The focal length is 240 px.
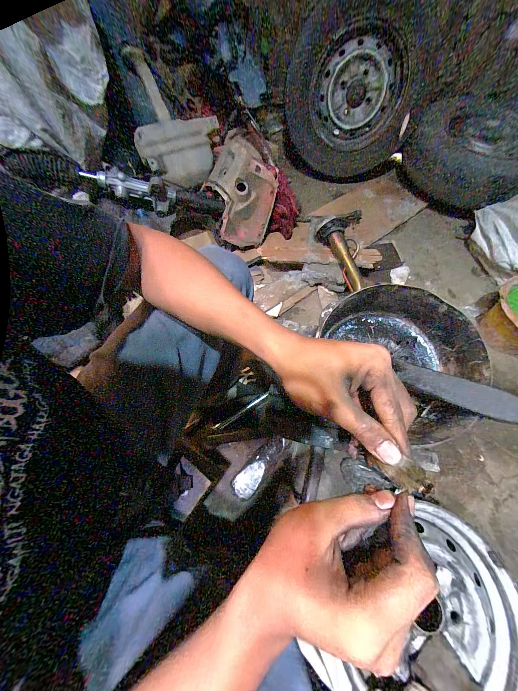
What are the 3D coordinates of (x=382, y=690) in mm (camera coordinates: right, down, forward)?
(215, 590, 432)

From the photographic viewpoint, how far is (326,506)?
0.581 feet

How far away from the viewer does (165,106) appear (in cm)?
73.0

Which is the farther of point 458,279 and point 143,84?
point 458,279

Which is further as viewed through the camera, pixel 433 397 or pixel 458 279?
pixel 458 279

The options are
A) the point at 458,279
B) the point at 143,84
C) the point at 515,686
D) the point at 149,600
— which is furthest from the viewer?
the point at 458,279

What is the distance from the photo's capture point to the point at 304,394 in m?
0.19

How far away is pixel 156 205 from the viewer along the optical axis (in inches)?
31.48

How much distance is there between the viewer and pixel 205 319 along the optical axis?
10.55 inches

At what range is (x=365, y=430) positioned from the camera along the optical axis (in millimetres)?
180

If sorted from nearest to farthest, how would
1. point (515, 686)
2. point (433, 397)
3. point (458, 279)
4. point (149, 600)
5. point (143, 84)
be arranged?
point (433, 397), point (149, 600), point (515, 686), point (143, 84), point (458, 279)

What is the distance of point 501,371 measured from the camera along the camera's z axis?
774 mm

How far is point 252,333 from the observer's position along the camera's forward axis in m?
0.23

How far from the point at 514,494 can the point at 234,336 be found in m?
0.90

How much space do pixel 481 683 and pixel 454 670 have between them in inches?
2.04

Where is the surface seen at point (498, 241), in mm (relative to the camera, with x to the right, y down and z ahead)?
(838, -365, 816)

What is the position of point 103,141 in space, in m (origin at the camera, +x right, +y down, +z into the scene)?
(-0.455, -0.605, 0.702)

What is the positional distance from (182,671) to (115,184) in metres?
1.01

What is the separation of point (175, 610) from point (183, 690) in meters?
0.15

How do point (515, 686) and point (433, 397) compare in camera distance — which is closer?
point (433, 397)

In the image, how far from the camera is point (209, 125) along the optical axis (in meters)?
0.77

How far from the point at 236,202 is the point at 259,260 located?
212mm

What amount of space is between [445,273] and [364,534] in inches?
43.17
